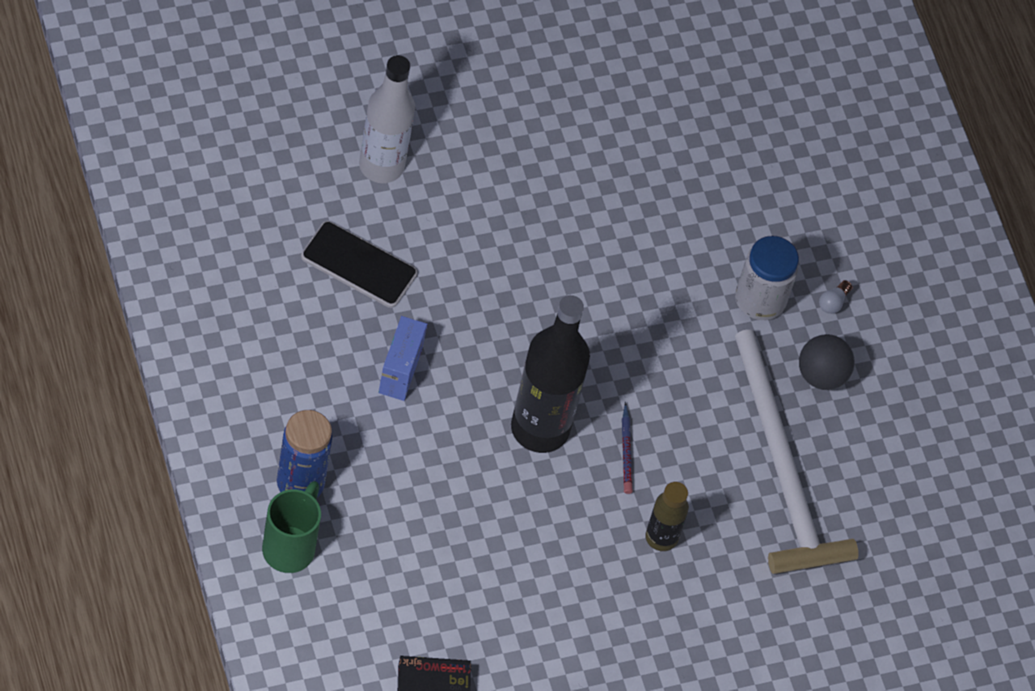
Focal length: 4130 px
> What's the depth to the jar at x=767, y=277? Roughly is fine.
Approximately 5.2 m.
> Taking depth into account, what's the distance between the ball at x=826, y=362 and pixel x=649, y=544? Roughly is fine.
Approximately 0.3 m.
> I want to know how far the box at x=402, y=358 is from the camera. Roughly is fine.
Approximately 5.2 m.
